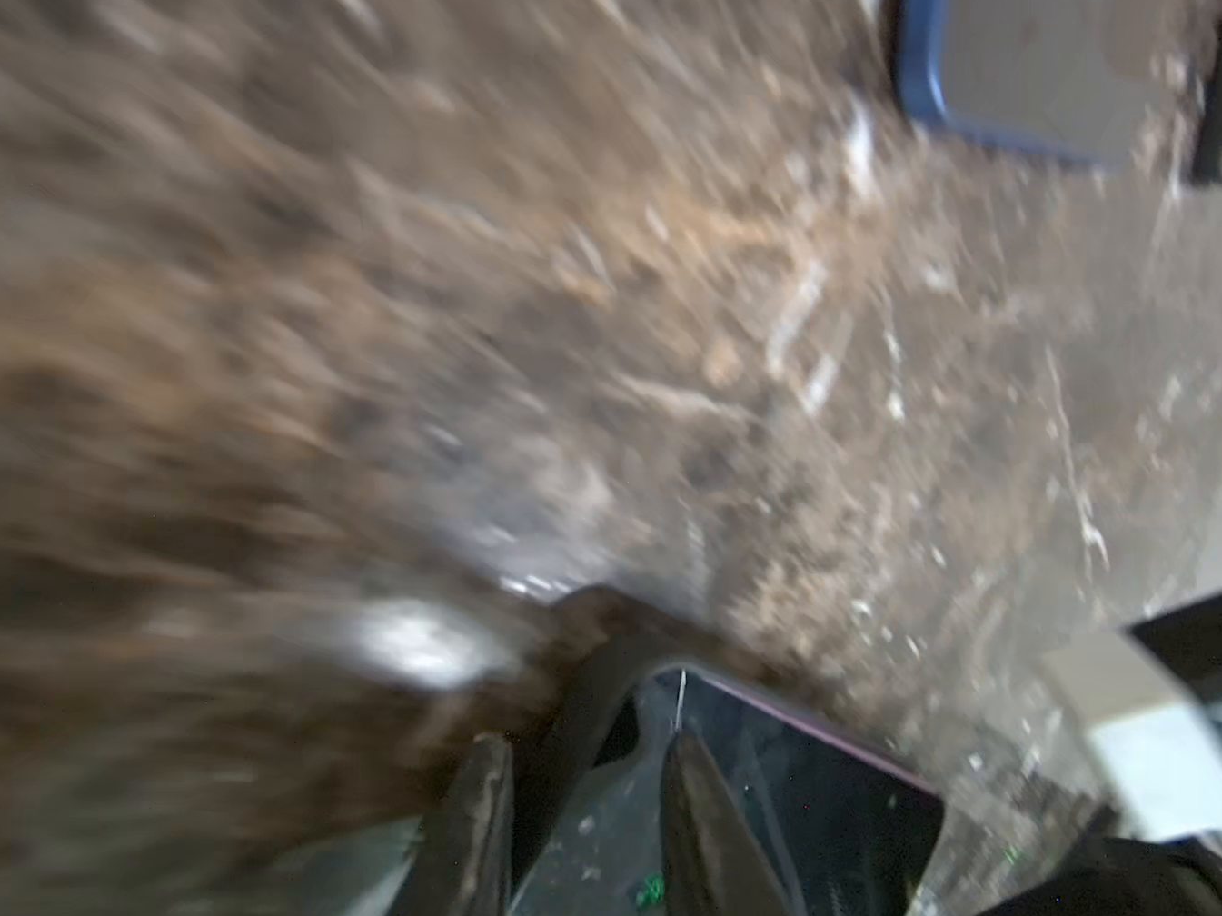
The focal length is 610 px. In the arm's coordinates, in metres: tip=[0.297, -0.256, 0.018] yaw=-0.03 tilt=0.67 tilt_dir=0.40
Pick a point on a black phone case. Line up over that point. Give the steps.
Black phone case: pixel (710, 795)
Spot straight below the gripper: (572, 771)
Gap right in the image ≈ 0.006 m
Gap up in the image ≈ 0.009 m (measured parallel to the ground, though from here the point appears below the landing spot)
Image right, in the arm's axes = (cos(yaw), sin(yaw)) = (cos(-0.03), sin(-0.03)) = (1.000, -0.030)
Image up, in the arm's axes = (-sin(yaw), cos(yaw)) = (0.030, 1.000)
Move = gap right · image right + gap up · image up = 0.006 · (1.000, -0.030) + 0.009 · (0.030, 1.000) = (0.006, 0.009) m
Target = tip + move = (0.297, -0.256) + (0.006, 0.009) = (0.303, -0.247) m
Distance to move = √(0.006² + 0.009²) = 0.011 m
Lined up to begin with (within 0.02 m)? 0.011 < 0.02, so yes
